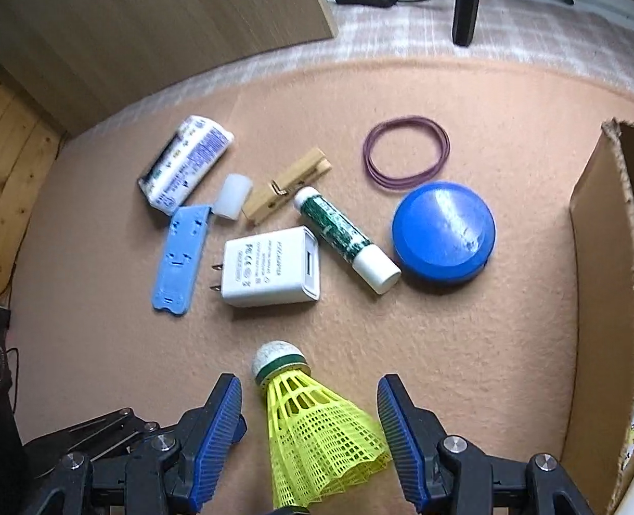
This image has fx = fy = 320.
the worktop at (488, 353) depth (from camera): 12.3 cm
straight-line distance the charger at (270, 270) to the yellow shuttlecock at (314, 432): 7.7 cm
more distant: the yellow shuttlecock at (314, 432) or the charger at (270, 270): The charger
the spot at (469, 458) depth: 6.3 cm
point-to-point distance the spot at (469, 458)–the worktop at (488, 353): 7.1 cm
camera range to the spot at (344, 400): 12.4 cm
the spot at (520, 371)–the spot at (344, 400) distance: 8.0 cm
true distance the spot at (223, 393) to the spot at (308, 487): 5.0 cm
